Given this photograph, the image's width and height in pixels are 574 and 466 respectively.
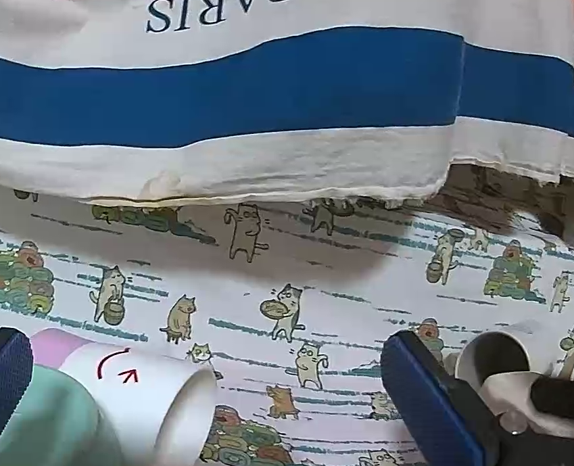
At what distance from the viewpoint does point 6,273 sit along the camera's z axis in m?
0.32

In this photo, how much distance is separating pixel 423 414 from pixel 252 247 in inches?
10.94

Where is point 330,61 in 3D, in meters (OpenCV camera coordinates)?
(0.030, -0.103, 0.239)

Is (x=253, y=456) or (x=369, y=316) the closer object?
(x=253, y=456)

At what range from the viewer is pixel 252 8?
0.861 feet

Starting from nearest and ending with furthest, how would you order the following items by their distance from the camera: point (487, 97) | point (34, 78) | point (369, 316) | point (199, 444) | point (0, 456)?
point (0, 456) → point (199, 444) → point (34, 78) → point (487, 97) → point (369, 316)

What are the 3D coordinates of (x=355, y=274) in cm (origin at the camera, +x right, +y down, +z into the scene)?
(6.4, 3.8, 38.0)

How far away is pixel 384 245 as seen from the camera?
37.9 cm

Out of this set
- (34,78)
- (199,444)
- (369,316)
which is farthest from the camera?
(369,316)

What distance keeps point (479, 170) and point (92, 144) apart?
1.660ft

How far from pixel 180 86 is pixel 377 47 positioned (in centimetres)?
13.9

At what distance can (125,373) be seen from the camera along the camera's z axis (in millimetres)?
188

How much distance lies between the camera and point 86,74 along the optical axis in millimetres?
266

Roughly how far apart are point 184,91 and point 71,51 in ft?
0.33

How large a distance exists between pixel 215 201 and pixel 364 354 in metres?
0.23

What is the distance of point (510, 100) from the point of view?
0.33 meters

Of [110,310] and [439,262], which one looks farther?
[439,262]

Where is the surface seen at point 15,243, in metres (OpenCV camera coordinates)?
(-0.242, 0.012, 0.317)

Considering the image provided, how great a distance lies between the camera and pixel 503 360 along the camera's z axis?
1.267 feet

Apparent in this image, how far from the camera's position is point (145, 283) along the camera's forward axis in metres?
0.35

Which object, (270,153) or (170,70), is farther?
(170,70)

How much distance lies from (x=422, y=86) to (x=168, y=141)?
0.17 metres

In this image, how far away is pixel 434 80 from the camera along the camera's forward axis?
0.824ft
